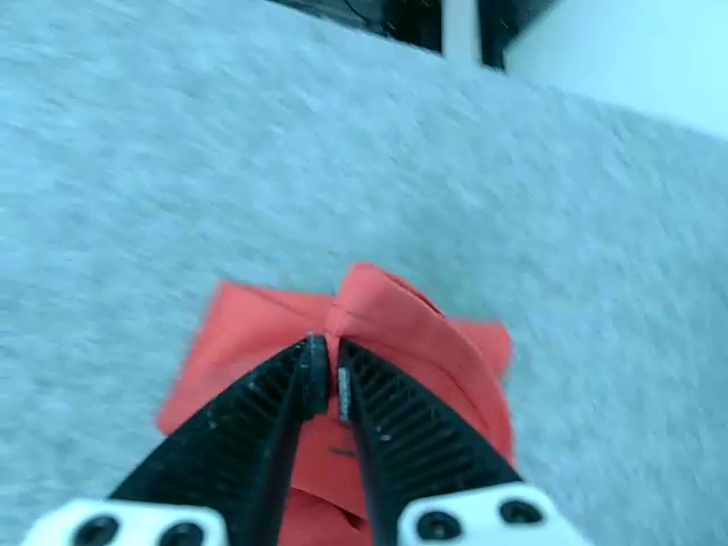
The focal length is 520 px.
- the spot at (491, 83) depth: 381mm
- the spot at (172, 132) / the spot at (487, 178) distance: 208mm
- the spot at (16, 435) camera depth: 247mm
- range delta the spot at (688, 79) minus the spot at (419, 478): 502mm
